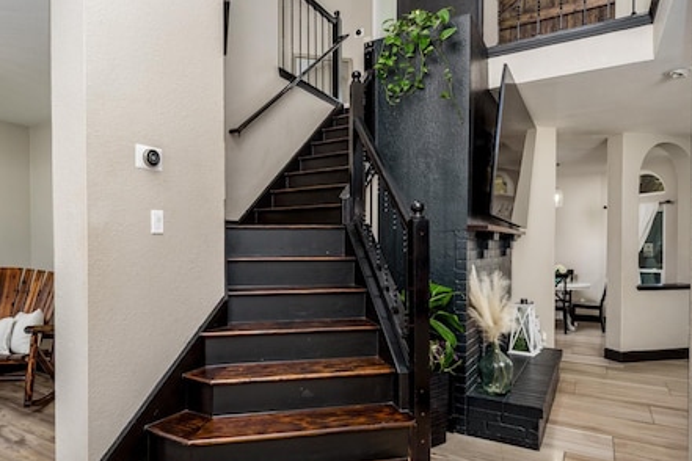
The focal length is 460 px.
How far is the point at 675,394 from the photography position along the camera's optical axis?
392 centimetres

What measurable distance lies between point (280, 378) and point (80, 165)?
1.31 m

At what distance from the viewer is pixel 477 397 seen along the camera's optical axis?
294cm

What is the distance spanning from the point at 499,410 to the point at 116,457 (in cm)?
214

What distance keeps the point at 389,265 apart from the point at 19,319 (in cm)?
288

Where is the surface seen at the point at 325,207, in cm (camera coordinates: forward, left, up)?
(378, 18, 18)

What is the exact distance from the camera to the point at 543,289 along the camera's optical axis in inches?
190

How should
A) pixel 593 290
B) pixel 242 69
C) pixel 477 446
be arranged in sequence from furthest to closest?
pixel 593 290
pixel 242 69
pixel 477 446

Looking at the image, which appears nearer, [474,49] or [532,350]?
[474,49]

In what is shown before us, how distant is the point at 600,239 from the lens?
803 cm

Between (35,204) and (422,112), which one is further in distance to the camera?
(35,204)

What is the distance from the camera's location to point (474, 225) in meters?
3.10

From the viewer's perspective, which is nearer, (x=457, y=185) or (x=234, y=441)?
(x=234, y=441)

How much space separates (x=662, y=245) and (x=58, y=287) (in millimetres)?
6583

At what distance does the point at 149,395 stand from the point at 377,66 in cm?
261

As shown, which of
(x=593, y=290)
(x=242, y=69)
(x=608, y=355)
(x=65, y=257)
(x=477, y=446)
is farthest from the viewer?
(x=593, y=290)

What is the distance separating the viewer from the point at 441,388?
2.91m

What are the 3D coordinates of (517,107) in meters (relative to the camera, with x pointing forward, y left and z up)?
(3.82, -1.34, 0.97)

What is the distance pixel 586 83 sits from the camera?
145 inches

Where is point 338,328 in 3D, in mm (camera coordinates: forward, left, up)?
(2572, 50, -548)

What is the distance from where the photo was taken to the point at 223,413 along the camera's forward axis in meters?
2.18

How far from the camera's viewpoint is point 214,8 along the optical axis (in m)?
2.49

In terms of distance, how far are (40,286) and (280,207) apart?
83.5 inches
